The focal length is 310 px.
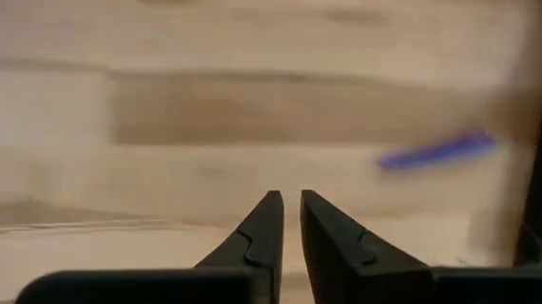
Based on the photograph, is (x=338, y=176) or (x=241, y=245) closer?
(x=241, y=245)

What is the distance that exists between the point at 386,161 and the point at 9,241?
0.246m

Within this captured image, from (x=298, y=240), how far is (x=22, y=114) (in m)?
0.185

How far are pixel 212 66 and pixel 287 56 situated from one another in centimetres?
4.9

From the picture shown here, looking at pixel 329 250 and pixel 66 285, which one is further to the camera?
pixel 329 250

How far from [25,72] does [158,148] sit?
3.07 inches

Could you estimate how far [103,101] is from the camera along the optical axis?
0.172 meters

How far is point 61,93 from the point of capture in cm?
16.5

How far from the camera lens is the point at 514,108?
26.0cm

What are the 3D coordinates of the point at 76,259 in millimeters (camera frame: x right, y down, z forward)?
(-117, 64, 182)

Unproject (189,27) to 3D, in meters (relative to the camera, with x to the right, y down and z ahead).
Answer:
(-0.048, -0.072, 0.178)

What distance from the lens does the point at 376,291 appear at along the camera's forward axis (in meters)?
0.050

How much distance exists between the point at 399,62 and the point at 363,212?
11.3 centimetres

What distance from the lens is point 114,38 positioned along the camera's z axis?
6.61 inches

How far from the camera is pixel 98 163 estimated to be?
0.579 ft

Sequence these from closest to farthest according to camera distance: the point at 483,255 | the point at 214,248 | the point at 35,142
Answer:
the point at 35,142 → the point at 214,248 → the point at 483,255

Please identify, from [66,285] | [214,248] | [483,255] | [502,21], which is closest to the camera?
[66,285]

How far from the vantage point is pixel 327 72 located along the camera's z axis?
0.208m

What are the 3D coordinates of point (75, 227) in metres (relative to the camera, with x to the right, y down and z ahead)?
(-0.115, 0.044, 0.179)

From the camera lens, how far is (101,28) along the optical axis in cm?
16.5

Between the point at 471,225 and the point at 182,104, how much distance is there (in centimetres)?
26.1

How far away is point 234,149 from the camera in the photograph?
199mm

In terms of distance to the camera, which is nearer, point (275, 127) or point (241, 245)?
point (241, 245)
